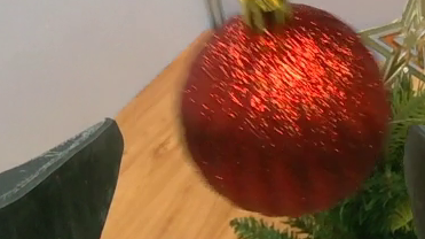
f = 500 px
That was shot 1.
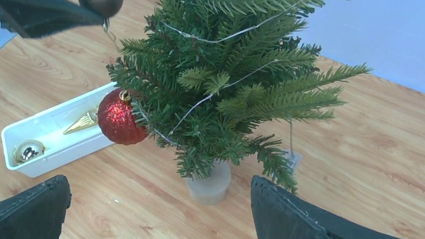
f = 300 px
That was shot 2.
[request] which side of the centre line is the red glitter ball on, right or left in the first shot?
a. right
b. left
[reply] a. right
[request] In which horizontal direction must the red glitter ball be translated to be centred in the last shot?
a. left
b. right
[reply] b. right
